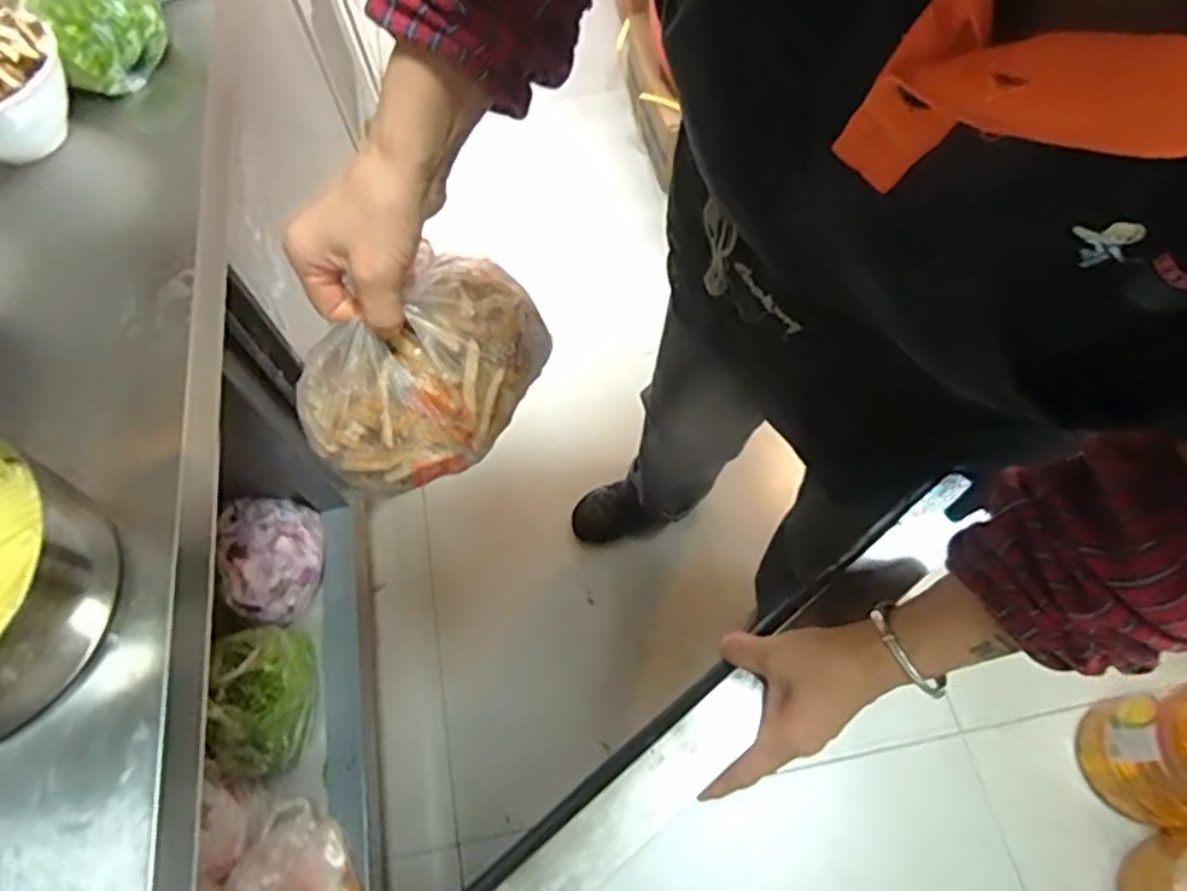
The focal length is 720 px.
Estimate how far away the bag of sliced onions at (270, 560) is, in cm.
103.1
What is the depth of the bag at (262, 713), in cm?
94.2
